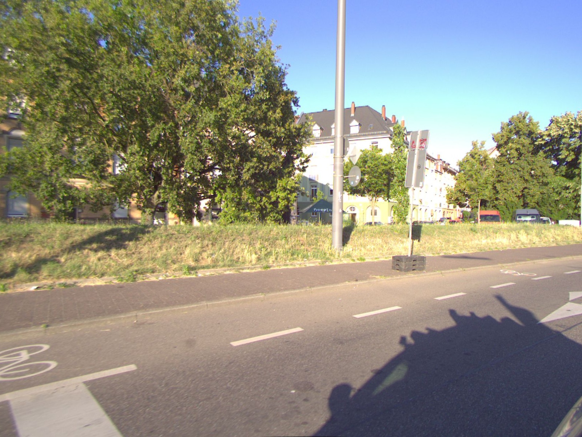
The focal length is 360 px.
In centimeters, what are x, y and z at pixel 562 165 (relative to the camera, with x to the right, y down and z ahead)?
(3643, -681, 4683)

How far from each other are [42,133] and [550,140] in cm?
5370

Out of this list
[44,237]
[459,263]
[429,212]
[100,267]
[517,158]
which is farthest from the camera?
[429,212]

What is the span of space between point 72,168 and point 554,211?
4956 centimetres

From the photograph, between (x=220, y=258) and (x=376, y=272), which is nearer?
(x=376, y=272)

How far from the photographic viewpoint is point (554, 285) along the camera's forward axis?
753 centimetres

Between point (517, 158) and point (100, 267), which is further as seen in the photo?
point (517, 158)

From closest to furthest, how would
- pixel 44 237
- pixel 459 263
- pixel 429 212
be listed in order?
1. pixel 44 237
2. pixel 459 263
3. pixel 429 212

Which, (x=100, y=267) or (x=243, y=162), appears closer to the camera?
(x=100, y=267)

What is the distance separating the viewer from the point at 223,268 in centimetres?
836

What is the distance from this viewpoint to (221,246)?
31.5 feet

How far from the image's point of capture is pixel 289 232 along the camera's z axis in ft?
37.3

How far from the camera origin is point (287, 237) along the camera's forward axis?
1120 centimetres

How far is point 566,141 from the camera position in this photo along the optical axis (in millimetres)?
44754

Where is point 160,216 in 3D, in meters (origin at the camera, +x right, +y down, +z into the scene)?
(-9.09, -0.13, 25.58)

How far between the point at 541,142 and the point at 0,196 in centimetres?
5580

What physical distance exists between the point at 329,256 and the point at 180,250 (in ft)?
13.4

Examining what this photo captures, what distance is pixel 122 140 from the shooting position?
55.4ft

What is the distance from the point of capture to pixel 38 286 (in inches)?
253

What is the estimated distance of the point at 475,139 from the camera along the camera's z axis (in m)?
52.6

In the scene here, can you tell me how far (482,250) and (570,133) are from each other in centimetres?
3927

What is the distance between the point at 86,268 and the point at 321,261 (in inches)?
214

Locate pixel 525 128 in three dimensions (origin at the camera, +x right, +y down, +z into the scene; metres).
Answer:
(30.68, -11.35, 45.79)
